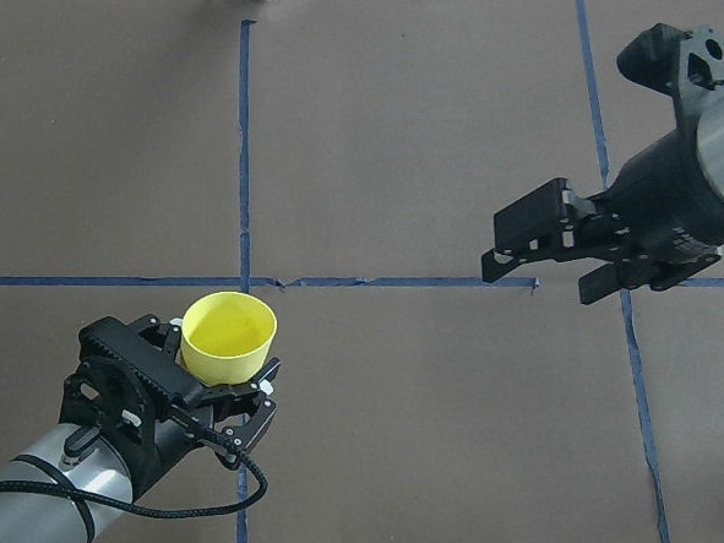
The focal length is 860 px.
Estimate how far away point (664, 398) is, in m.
0.854
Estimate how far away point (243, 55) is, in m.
0.999
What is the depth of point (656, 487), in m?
0.823
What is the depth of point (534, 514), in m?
0.816
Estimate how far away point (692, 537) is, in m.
0.805
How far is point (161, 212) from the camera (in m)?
0.929
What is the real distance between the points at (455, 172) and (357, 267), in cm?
16.4
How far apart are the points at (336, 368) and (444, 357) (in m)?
0.110
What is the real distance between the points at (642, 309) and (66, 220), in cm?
61.5
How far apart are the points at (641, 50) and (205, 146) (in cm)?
53.3
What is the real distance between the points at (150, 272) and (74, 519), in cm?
41.7
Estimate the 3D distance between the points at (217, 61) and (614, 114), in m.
0.459
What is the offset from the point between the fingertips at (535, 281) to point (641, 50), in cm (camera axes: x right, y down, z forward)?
2.4, -12.5, -12.4
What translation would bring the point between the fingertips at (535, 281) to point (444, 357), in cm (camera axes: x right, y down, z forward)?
-2.2, 5.0, 22.4
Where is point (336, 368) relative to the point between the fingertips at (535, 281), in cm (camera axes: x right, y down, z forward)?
-13.1, 6.1, 22.1
